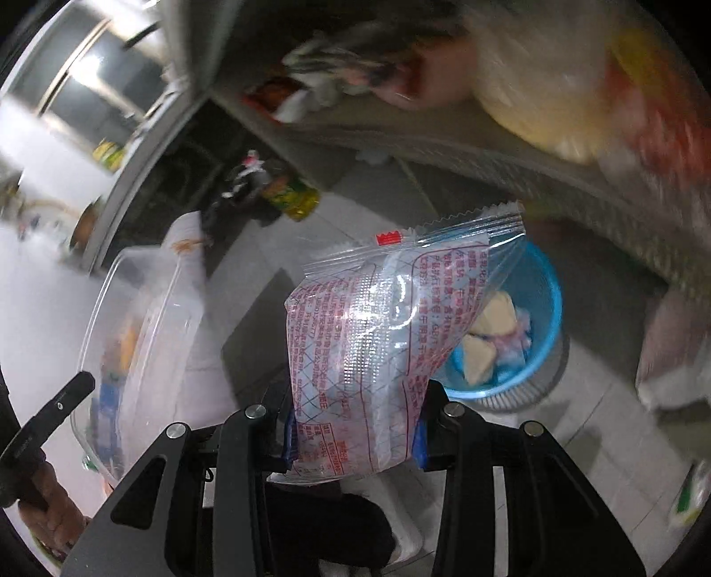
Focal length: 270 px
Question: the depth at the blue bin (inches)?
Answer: 14.8

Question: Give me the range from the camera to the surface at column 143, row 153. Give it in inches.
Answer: 30.3

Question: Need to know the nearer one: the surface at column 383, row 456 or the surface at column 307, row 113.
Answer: surface at column 383, row 456

